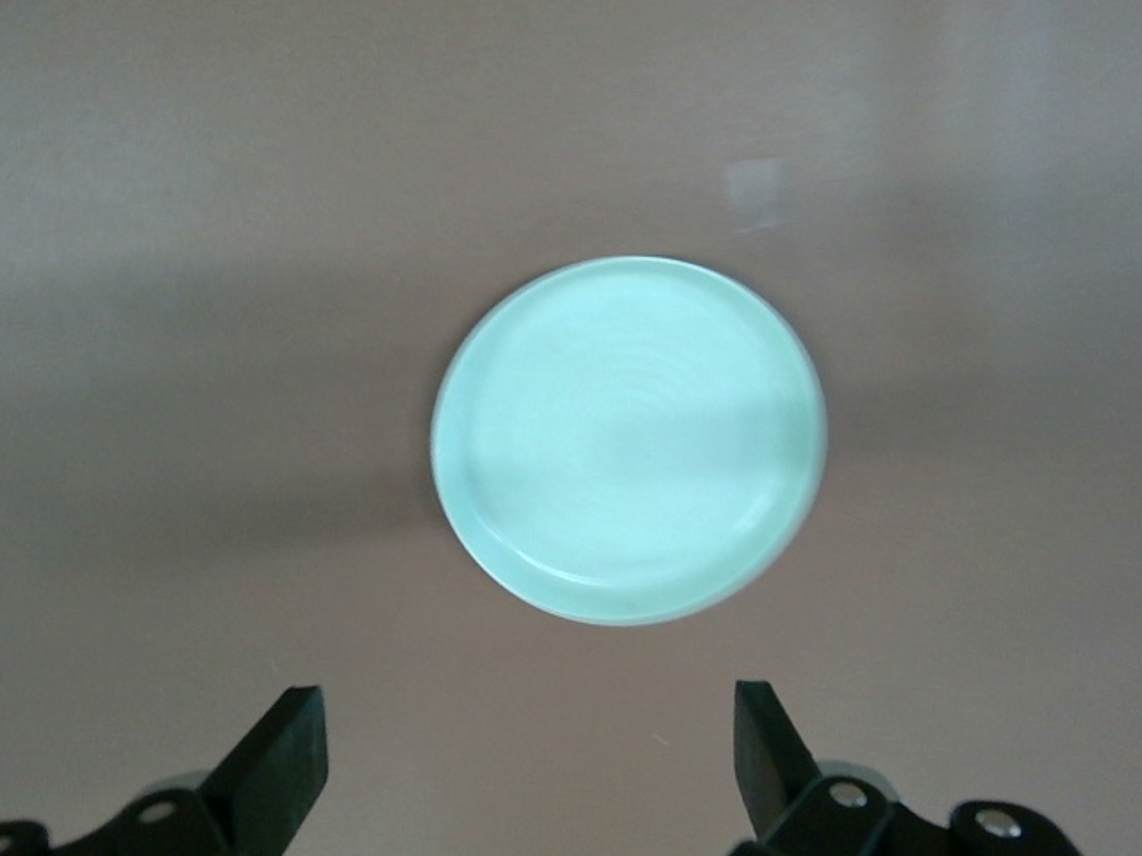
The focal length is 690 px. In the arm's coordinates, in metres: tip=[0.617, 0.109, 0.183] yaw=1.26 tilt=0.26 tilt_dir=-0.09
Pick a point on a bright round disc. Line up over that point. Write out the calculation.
Bright round disc: pixel (628, 423)
Where the gripper would land: (532, 435)
Error right in the picture: about 0.048 m
Error up in the picture: about 0.005 m
Picture right, in the arm's axes = (cos(yaw), sin(yaw)) = (cos(1.26), sin(1.26)) = (0.306, 0.952)
Picture up, in the arm's axes = (-sin(yaw), cos(yaw)) = (-0.952, 0.306)
Move = error right * picture right + error up * picture up = 0.048 * (0.306, 0.952) + 0.005 * (-0.952, 0.306) = (0.010, 0.047) m
Target = tip + move = (0.617, 0.109) + (0.010, 0.047) = (0.627, 0.156) m
Length of the move = sqrt(0.010^2 + 0.047^2) = 0.048 m
Lined up before moving (within 0.02 m)? 0.048 >= 0.02, so no
